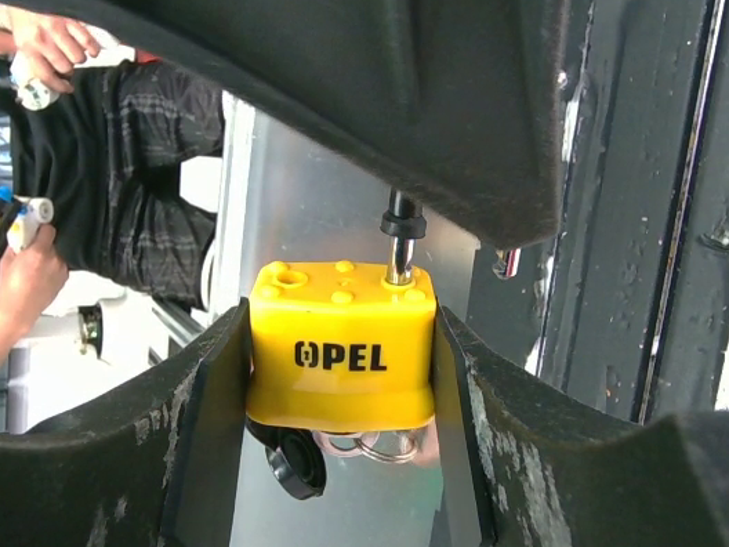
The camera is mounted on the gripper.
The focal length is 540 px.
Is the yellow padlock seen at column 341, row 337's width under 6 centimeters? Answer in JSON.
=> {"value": true}
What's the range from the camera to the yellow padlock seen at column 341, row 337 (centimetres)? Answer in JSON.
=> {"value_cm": 12.3}
